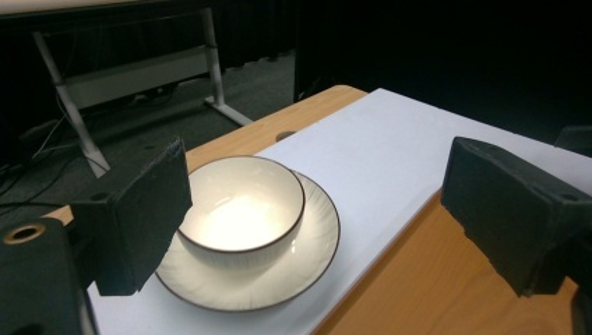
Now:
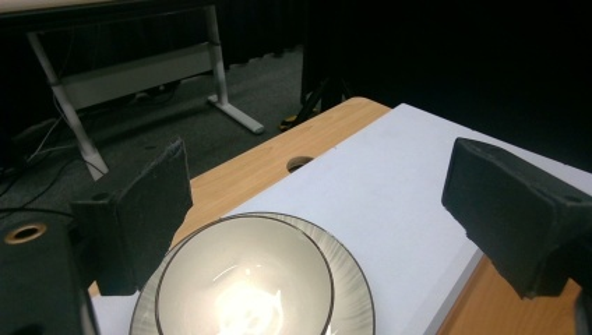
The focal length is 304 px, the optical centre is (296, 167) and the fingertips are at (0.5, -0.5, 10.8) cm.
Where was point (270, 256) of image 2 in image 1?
[259, 185]
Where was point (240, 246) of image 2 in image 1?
[234, 180]
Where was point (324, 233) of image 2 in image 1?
[305, 178]
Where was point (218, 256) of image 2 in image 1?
[216, 186]
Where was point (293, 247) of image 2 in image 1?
[277, 178]
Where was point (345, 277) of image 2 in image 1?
[320, 208]
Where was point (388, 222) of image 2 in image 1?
[360, 176]
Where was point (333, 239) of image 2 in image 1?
[311, 182]
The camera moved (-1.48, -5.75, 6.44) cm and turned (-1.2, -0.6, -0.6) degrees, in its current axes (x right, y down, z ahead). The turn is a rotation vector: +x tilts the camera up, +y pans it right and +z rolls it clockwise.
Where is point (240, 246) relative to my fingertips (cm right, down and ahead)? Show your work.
Match in image 1: (234, 180)
Lens distortion: small
Without the rotation = (234, 180) rotated by (1.2, 0.6, 0.6) degrees = (237, 173)
Parallax in y = 173 - 246 = -73 px
Pixels from centre = 173 - 167 = 6 px
Depth = (focal length * move down - pixels from centre * move ahead) / parallax = (304 * (-5.75) - 6 * 6.44) / (-73) = (-1748 - 38.64) / (-73) = -1786.64 / (-73) = 24.5 cm
Right of the camera = (x - centre x) * depth / focal length = (240 - 296) * 24.5 / 304 = -4.5 cm
Down from the camera = (y - centre y) * depth / focal length = (246 - 167) * 24.5 / 304 = 6.4 cm
From the fingertips = (right, down, depth) - fingertips = (-4.5, 6.4, 24.5) - (0.5, -0.5, 10.8) = (-5.0, 6.9, 13.7) cm
Between the fingers? no
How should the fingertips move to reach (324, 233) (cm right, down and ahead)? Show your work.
Match in image 1: (305, 178)
Lens distortion: small
Without the rotation = (305, 178) rotated by (1.2, 0.6, 0.6) degrees = (308, 172)
Parallax in y = 172 - 233 = -61 px
Pixels from centre = 172 - 167 = 5 px
Depth = (focal length * move down - pixels from centre * move ahead) / parallax = (304 * (-5.75) - 5 * 6.44) / (-61) = (-1748 - 32.2) / (-61) = -1780.2 / (-61) = 29.2 cm
Right of the camera = (x - centre x) * depth / focal length = (324 - 296) * 29.2 / 304 = 2.7 cm
Down from the camera = (y - centre y) * depth / focal length = (233 - 167) * 29.2 / 304 = 6.3 cm
From the fingertips = (right, down, depth) - fingertips = (2.7, 6.3, 29.2) - (0.5, -0.5, 10.8) = (2.2, 6.8, 18.4) cm
Between the fingers? no
